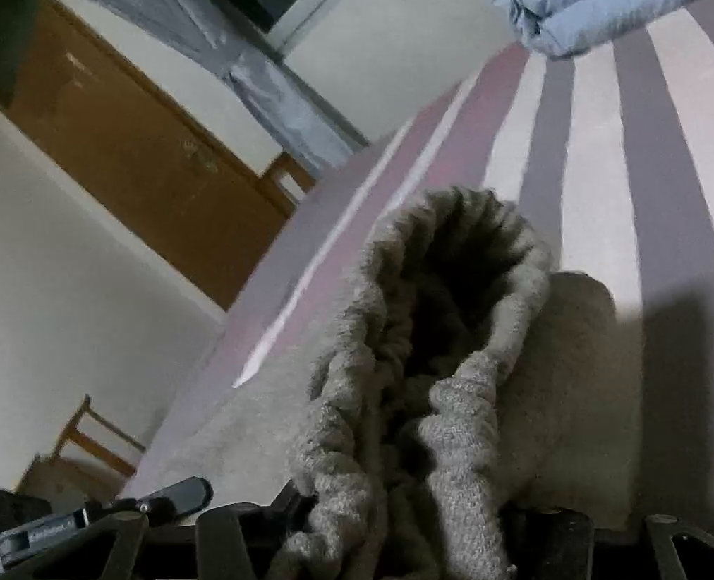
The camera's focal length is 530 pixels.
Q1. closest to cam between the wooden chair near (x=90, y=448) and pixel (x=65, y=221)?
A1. the wooden chair near (x=90, y=448)

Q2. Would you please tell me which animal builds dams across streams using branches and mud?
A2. Beavers build dams across streams using branches and mud.

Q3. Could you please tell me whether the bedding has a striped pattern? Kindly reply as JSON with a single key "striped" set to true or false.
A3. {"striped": true}

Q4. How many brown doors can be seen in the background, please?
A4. Just one door

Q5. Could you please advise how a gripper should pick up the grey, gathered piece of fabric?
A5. Pinch a fold gently and lift slowly

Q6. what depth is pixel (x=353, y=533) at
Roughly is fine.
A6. about 0.1 metres

